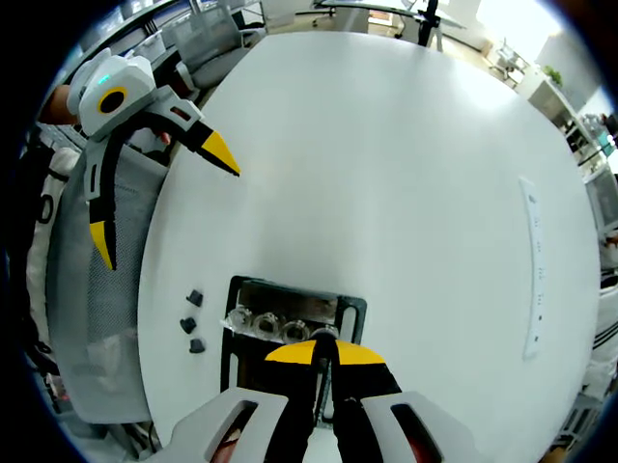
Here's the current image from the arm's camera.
the vials at <263, 325> distance from viewpoint: 14.3cm
the spot at <313, 155> observed depth: 22.8cm
camera depth of the spot at <292, 335>: 14.1cm
camera range to the spot at <235, 174>: 17.8cm
camera depth of the spot at <484, 279>: 18.8cm
spatial distance the spot at <292, 335> to the vials at <263, 325>: 2.3cm
